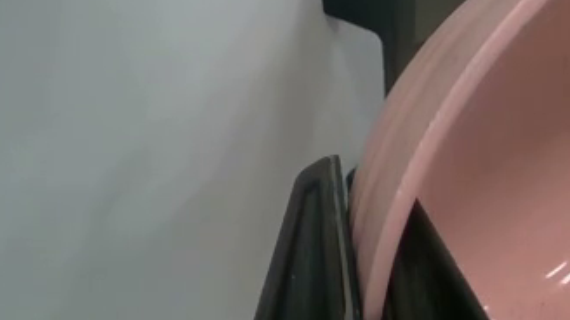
**Question:** What is the depth value of the spot at pixel (284,2)?
**Answer:** 13.8 centimeters.

**Question:** What is the depth value of the spot at pixel (159,186)?
**Answer:** 13.2 centimeters.

**Question:** What is the depth value of the spot at pixel (146,113)?
**Answer:** 12.0 centimeters.

**Question:** What is the depth value of the spot at pixel (115,317)?
**Answer:** 13.8 centimeters.

**Question:** What is the depth value of the spot at pixel (73,303)?
**Answer:** 12.5 centimeters.

**Question:** What is the depth value of the spot at pixel (489,261)?
**Answer:** 14.0 centimeters.

